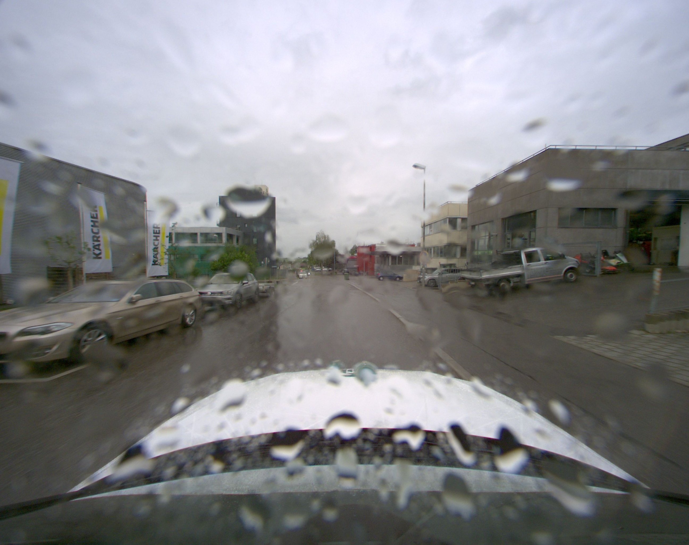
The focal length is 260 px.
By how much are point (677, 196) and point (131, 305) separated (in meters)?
26.5

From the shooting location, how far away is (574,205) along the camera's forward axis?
52.2ft

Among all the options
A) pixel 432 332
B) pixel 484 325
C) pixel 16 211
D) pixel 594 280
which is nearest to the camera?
pixel 432 332

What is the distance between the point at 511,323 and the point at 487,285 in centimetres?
767

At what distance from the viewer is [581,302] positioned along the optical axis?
8.59 metres

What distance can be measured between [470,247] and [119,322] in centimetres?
2619

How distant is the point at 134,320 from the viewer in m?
5.68

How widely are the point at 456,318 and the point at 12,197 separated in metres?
15.8

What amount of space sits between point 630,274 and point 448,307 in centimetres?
1010

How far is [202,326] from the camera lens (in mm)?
10380

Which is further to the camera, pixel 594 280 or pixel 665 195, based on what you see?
pixel 665 195

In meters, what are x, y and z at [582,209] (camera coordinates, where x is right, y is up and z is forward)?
(14.64, 3.85, 16.21)

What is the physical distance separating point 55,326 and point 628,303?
44.8ft

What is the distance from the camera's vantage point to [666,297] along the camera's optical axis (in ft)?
25.3

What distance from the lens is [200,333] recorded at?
33.1 ft

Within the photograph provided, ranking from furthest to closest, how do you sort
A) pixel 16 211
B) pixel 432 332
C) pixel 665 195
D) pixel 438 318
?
pixel 665 195
pixel 16 211
pixel 438 318
pixel 432 332

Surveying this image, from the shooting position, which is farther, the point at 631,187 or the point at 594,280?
the point at 631,187

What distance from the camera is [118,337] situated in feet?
17.2

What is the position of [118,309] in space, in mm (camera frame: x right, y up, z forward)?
(-4735, -781, 5295)

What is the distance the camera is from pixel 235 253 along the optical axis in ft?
64.6

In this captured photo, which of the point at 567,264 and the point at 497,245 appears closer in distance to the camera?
the point at 567,264

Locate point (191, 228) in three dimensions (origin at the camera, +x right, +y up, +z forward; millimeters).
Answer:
(-34826, 9177, 56904)

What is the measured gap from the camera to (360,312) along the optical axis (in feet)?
32.0
